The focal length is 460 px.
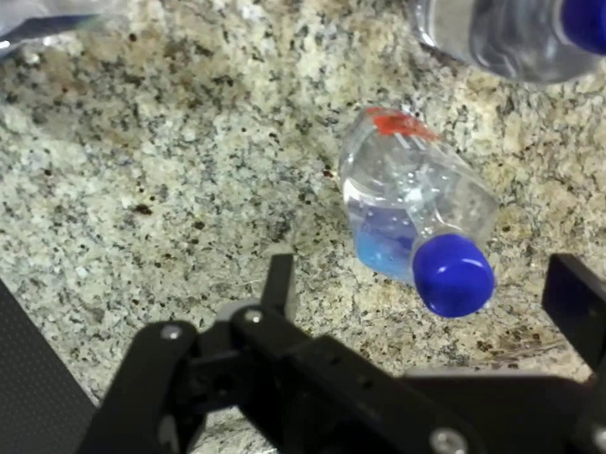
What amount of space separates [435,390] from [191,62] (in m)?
0.279

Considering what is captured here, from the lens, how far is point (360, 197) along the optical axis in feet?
0.793

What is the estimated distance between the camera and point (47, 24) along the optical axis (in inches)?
8.35

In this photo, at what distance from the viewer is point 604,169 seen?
1.143ft

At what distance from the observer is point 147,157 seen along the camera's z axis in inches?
13.36

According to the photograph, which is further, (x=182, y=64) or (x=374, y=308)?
(x=374, y=308)

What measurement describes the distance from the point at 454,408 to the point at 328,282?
30.5cm

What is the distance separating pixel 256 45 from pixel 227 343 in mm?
241

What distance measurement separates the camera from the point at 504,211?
364 mm

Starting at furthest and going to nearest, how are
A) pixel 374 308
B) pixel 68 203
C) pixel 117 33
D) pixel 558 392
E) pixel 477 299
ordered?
pixel 374 308, pixel 68 203, pixel 117 33, pixel 477 299, pixel 558 392

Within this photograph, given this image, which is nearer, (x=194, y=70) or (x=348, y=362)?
(x=348, y=362)

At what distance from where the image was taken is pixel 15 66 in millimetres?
311

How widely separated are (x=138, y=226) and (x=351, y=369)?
0.307m

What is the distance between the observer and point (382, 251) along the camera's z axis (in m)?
0.225

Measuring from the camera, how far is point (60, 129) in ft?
1.082

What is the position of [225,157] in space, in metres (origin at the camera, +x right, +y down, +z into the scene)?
(-0.056, -0.050, 0.341)

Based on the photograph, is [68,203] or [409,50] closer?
[409,50]

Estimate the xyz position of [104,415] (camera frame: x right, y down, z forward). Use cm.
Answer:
(-3.6, 3.4, 8.7)

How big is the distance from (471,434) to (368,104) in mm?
282

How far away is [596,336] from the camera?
4.89 inches

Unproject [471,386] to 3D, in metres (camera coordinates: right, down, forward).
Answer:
(0.034, 0.033, 0.092)

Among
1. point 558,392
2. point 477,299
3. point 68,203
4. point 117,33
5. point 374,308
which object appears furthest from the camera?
point 374,308

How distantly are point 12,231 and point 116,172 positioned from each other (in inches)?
3.77
